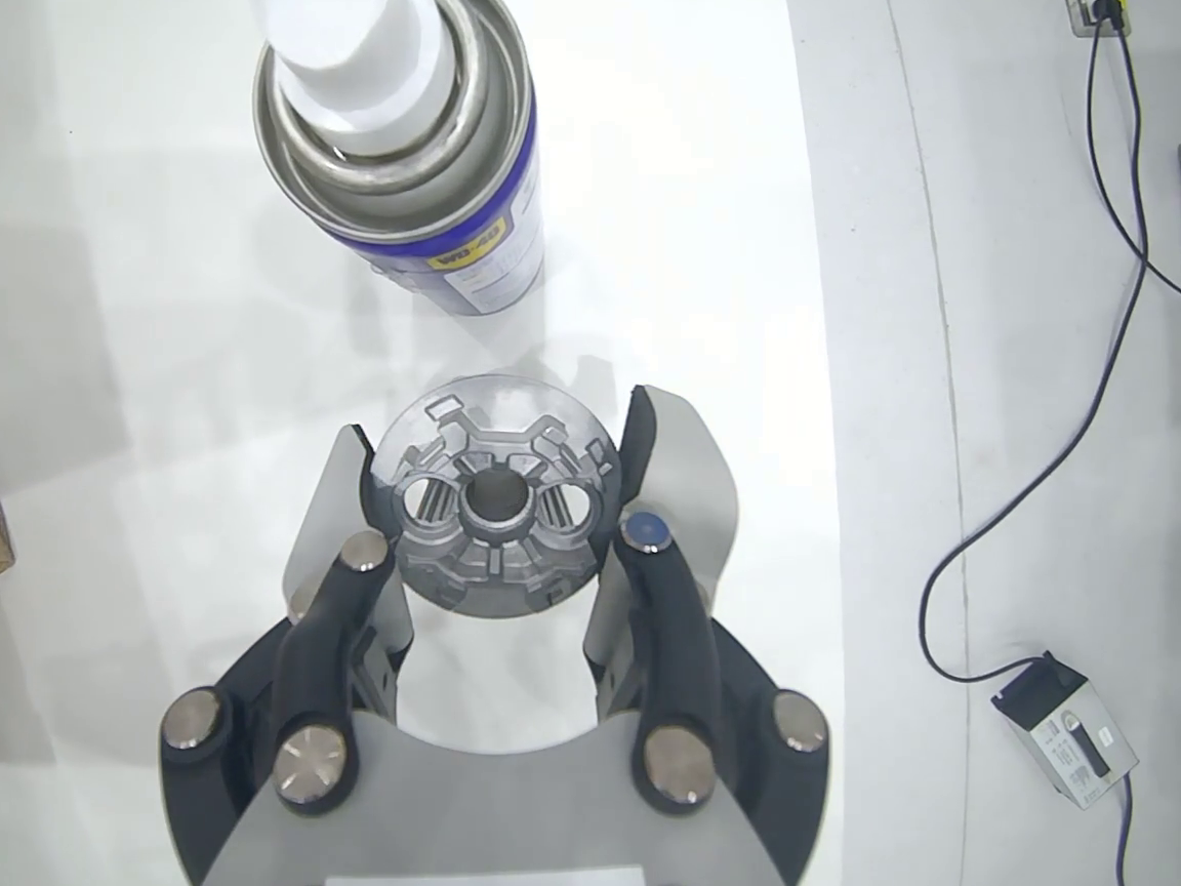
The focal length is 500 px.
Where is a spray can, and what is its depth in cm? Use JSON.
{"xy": [394, 109], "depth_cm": 6.3}
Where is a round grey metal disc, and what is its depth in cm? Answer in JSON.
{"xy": [535, 515], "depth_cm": 10.4}
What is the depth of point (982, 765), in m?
0.794
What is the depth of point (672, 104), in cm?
15.6
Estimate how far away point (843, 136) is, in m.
0.713
